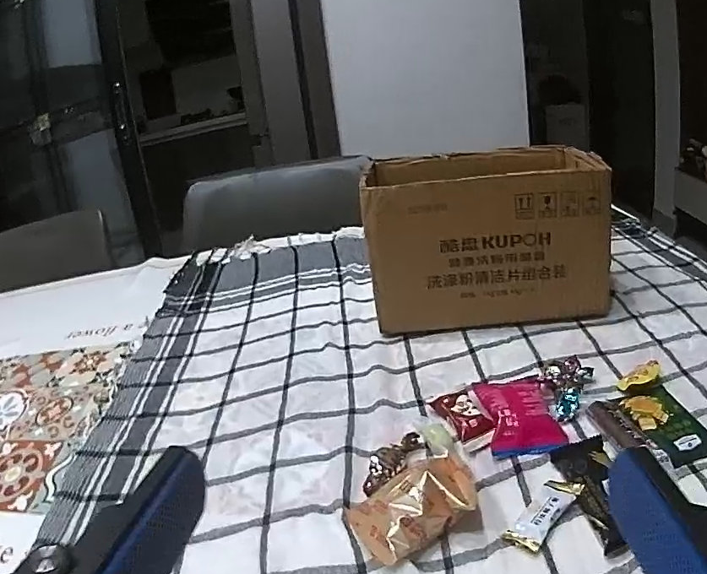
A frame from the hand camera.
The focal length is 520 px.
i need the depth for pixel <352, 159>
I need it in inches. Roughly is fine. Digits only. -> 36
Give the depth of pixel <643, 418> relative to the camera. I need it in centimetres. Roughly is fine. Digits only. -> 33
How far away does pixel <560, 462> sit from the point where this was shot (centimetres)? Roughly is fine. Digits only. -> 31
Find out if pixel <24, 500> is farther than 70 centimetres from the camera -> nope
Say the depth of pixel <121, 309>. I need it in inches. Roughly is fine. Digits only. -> 28
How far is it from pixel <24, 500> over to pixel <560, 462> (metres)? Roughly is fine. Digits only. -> 0.43
